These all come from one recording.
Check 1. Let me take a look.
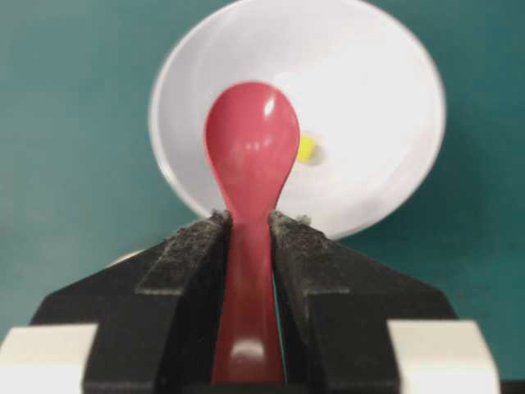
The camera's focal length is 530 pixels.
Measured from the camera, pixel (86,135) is 35.7 cm away.
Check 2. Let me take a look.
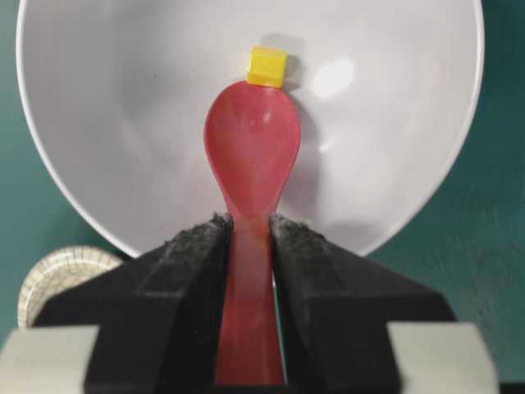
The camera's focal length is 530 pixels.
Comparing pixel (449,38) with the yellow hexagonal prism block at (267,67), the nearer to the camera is pixel (449,38).
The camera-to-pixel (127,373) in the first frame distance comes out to 7.6 cm.
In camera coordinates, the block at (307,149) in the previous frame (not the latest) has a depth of 32.0 cm.
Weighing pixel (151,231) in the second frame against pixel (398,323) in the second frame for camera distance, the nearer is pixel (398,323) in the second frame.
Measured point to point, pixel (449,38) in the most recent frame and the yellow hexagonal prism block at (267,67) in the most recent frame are 6.8 cm apart.
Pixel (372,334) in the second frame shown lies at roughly 7.7 cm from the camera.
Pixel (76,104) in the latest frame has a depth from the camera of 19.6 cm.
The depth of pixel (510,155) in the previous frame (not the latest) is 34.6 cm.
